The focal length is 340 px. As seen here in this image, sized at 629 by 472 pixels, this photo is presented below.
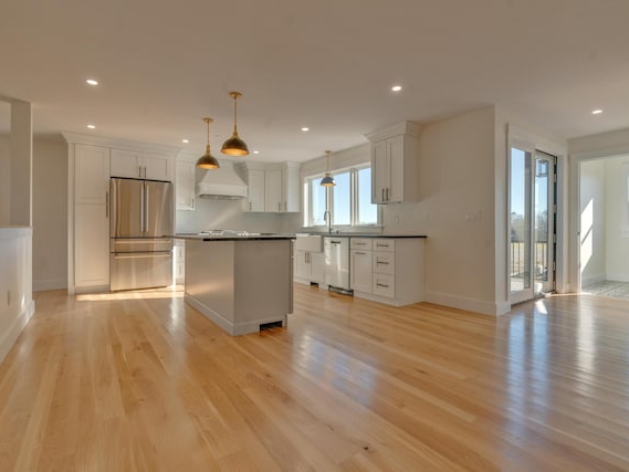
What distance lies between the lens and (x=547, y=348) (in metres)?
2.81

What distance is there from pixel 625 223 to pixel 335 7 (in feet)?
23.2

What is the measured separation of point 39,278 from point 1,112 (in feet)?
8.68

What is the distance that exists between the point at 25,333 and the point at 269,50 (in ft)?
10.9

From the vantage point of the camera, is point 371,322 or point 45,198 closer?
point 371,322

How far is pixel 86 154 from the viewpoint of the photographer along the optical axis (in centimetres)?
506

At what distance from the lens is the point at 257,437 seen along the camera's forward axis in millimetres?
1567

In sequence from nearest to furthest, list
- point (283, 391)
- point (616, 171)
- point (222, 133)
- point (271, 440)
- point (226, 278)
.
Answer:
point (271, 440), point (283, 391), point (226, 278), point (222, 133), point (616, 171)

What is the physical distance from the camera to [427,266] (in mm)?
4680

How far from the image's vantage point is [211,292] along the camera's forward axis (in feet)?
11.8

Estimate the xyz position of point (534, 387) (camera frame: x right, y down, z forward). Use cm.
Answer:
(134, 93, 211)

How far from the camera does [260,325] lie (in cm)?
329

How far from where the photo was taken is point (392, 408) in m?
1.84

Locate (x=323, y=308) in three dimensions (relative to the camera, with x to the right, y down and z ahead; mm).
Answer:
(104, 889, 4132)

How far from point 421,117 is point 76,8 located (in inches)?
143

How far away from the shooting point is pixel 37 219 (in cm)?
538

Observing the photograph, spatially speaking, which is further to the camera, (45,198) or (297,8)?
(45,198)

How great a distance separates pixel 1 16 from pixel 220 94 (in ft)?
5.63

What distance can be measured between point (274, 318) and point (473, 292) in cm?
244

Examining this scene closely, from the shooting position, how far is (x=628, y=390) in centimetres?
207

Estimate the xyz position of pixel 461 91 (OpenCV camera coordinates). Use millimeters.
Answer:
(1509, -1490, 3523)

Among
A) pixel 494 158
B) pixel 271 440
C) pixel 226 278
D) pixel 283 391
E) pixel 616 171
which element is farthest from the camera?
pixel 616 171
